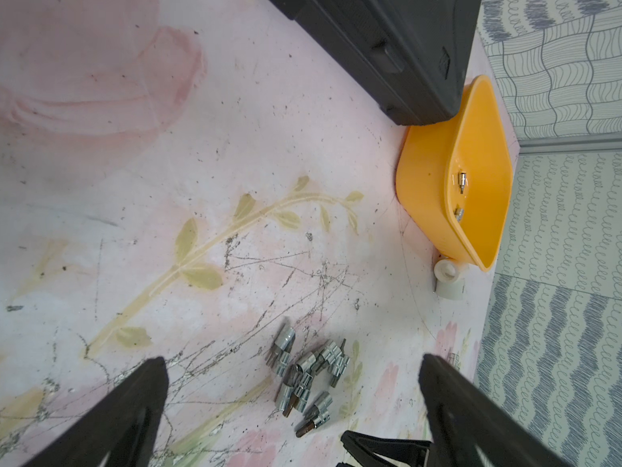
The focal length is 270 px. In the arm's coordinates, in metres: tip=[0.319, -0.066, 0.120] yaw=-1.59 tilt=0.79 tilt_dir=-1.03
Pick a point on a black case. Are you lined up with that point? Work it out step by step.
Black case: pixel (398, 33)
Going straight down, the gripper lands at: (188, 294)
Error right in the picture ≈ 0.125 m
Error up in the picture ≈ 0.163 m
Picture right, in the arm's axes = (cos(yaw), sin(yaw)) = (cos(-1.59), sin(-1.59)) = (-0.019, -1.000)
Picture up, in the arm's axes = (-sin(yaw), cos(yaw)) = (1.000, -0.019)
Move = error right × picture right + error up × picture up = 0.125 × (-0.019, -1.000) + 0.163 × (1.000, -0.019) = (0.161, -0.128) m
New position = tip + move = (0.319, -0.066) + (0.161, -0.128) = (0.480, -0.194) m
Length of the move = √(0.161² + (-0.128)²) = 0.206 m
Lined up (within 0.02 m)? 0.206 ≥ 0.02, so no
